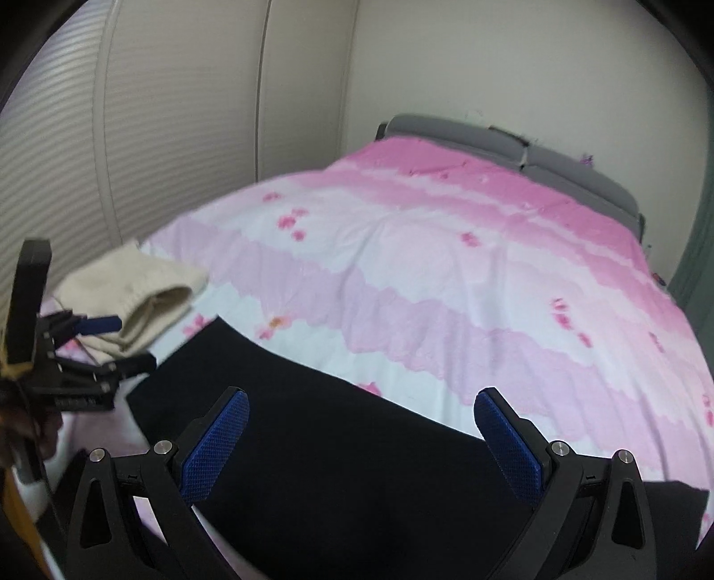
> Which object has the greater depth, the point at [379, 118] or the point at [230, 520]?
1. the point at [379, 118]
2. the point at [230, 520]
1. the point at [379, 118]
> Between the cream garment at [133, 294] and the black pants at [357, 468], which is nearer the lens?
1. the black pants
2. the cream garment
1. the black pants
> Roughly how far is the black pants at [357, 468] from the cream garment at [133, 294] in the actual scene?
1. 115 centimetres
2. 65 centimetres
3. 21 centimetres
4. 36 centimetres
4. 36 centimetres
> Find the distance between the point at [361, 155] and the point at [231, 229].
1. 171 centimetres
2. 328 centimetres
3. 89 centimetres
3. 89 centimetres
> I'm trying to figure out how much farther back the point at [361, 155] is than the point at [459, 366]. Any idea?
1. 191 centimetres
2. 128 centimetres
3. 86 centimetres
3. 86 centimetres
> Can you estimate how far the point at [383, 112] is from the point at [459, 366]?
1. 210 centimetres
2. 434 centimetres
1. 210 centimetres
> Report the depth value at the point at [383, 112].
1. 318 centimetres
2. 49 centimetres
3. 91 centimetres
4. 170 centimetres
4. 170 centimetres
> For this image, determine the depth of the point at [231, 229].
1. 54 centimetres
2. 25 centimetres
1. 54 centimetres
